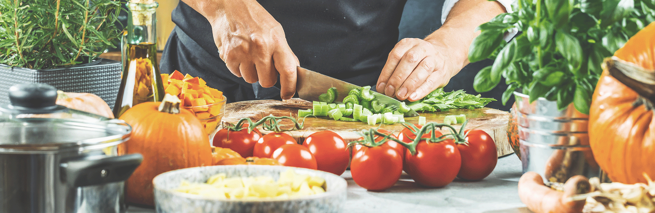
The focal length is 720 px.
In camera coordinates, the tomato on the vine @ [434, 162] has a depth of 80 centimetres.
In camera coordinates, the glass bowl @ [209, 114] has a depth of 97 centimetres.
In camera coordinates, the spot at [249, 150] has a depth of 91 centimetres.
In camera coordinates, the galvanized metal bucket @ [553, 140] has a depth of 74 centimetres.
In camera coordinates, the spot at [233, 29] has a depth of 135 centimetres.
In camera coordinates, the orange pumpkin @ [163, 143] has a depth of 72 centimetres.
